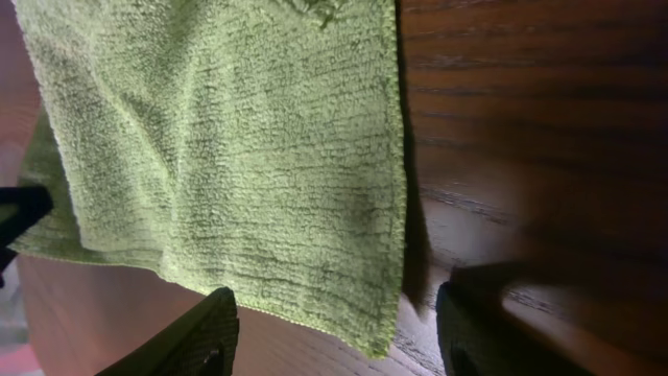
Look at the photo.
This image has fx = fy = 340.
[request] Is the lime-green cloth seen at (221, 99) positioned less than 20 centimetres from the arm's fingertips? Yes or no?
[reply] yes
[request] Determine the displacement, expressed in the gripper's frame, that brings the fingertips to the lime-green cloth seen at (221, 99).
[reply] left: 4.7 centimetres, up: 4.5 centimetres and forward: 7.5 centimetres
